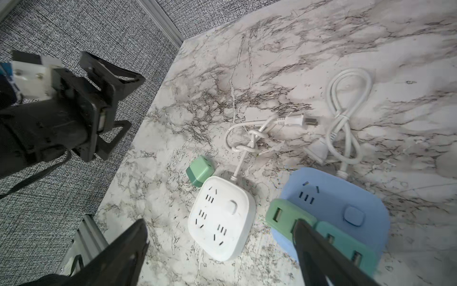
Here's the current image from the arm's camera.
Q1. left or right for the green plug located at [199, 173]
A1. The green plug located at [199, 173]? left.

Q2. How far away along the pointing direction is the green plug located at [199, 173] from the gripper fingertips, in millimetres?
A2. Around 189 millimetres forward.

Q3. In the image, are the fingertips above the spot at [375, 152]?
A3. No.

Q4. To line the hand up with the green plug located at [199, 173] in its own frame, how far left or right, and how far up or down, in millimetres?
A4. It's 48 millimetres left and 108 millimetres down.

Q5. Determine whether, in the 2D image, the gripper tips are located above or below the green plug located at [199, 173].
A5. The gripper tips appear below the green plug located at [199, 173] in the 2D image.

